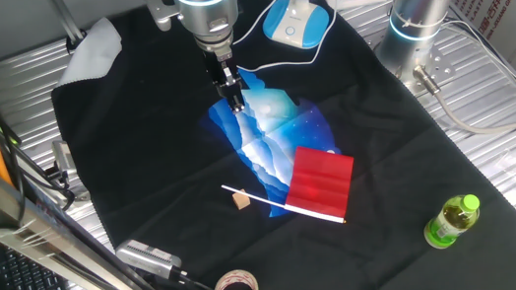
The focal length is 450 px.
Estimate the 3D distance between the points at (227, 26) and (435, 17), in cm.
51.6
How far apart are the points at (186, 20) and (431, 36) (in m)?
0.617
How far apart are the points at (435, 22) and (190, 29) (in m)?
0.583
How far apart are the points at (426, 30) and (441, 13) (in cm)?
5.0
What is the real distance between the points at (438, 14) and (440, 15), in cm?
1.1
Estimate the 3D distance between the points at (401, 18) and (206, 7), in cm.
53.0
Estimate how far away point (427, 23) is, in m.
1.037
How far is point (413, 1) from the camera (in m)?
0.998
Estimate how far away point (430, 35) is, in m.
1.084
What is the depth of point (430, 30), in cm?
106.2
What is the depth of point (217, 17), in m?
0.717
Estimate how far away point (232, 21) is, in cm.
75.3
